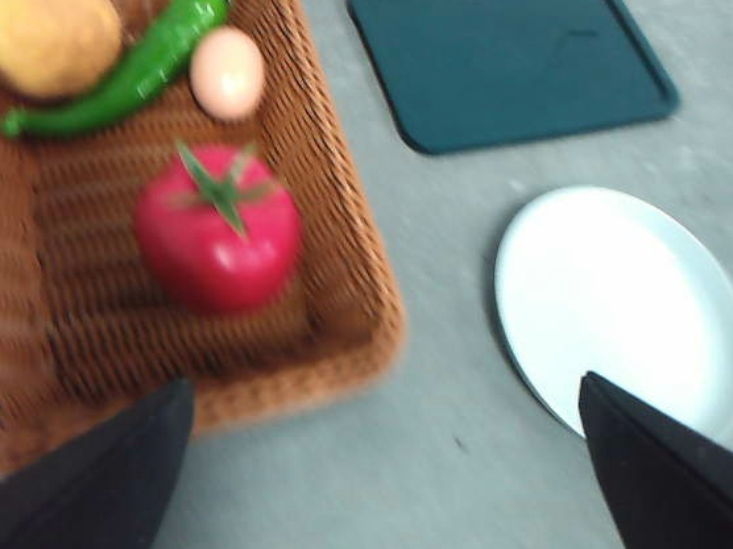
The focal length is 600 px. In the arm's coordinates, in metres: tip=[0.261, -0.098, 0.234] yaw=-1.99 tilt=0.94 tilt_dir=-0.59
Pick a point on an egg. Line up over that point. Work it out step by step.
Egg: pixel (227, 75)
Where the gripper would land: (293, 528)
Error right in the picture ≈ -0.064 m
Error up in the picture ≈ 0.234 m
Picture right, in the arm's axes = (cos(yaw), sin(yaw)) = (cos(-1.99), sin(-1.99)) = (-0.407, -0.913)
Picture up, in the arm's axes = (-sin(yaw), cos(yaw)) = (0.913, -0.407)
Move = error right × picture right + error up × picture up = -0.064 × (-0.407, -0.913) + 0.234 × (0.913, -0.407) = (0.240, -0.037) m
New position = tip + move = (0.261, -0.098) + (0.240, -0.037) = (0.501, -0.135) m
Distance to move = √(0.240² + (-0.037)²) = 0.243 m
Lined up to begin with (within 0.02 m)? 0.243 ≥ 0.02, so no
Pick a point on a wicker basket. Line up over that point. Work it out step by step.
Wicker basket: pixel (353, 249)
Where the gripper would land: (293, 528)
Error right in the picture ≈ 0.015 m
Error up in the picture ≈ 0.127 m
Picture right, in the arm's axes = (cos(yaw), sin(yaw)) = (cos(-1.99), sin(-1.99)) = (-0.407, -0.913)
Picture up, in the arm's axes = (-sin(yaw), cos(yaw)) = (0.913, -0.407)
Move = error right × picture right + error up × picture up = 0.015 × (-0.407, -0.913) + 0.127 × (0.913, -0.407) = (0.110, -0.065) m
New position = tip + move = (0.261, -0.098) + (0.110, -0.065) = (0.371, -0.163) m
Distance to move = √(0.110² + (-0.065)²) = 0.128 m
Lined up to begin with (within 0.02 m)? 0.128 ≥ 0.02, so no
